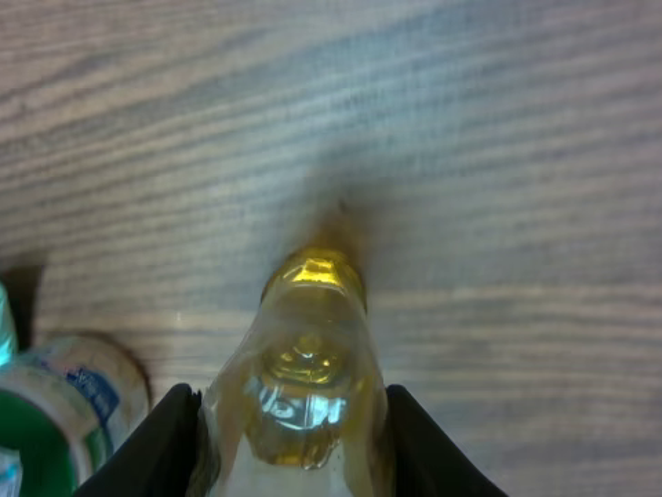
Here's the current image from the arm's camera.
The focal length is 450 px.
Between the surface at (21,334) and the surface at (534,134), the distance is 0.256 m.
Between the surface at (439,439) and the surface at (94,309), the distance is 0.190 m.
Between the surface at (396,438) and the surface at (10,180), the distance is 0.214 m.
The surface at (396,438) is at a depth of 0.081 m.
The camera sees the surface at (94,309) at a depth of 0.209 m.
From the viewpoint of this photo, the surface at (10,180) is 0.201 m away.
Weighing the surface at (439,439) against the surface at (21,334) for camera distance, the nearer is the surface at (439,439).
